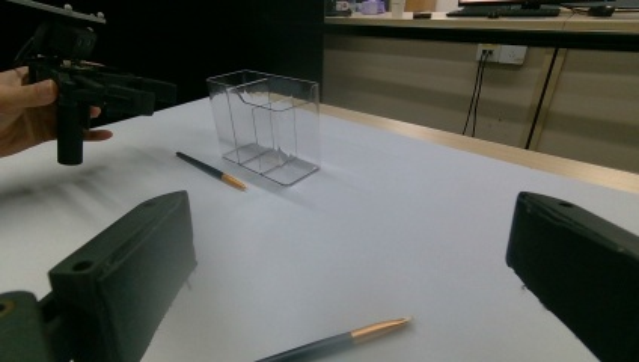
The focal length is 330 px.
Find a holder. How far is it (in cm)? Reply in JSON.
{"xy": [269, 128], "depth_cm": 33.5}
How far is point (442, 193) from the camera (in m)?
0.336
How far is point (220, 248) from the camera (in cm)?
27.5
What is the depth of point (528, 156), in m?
0.445
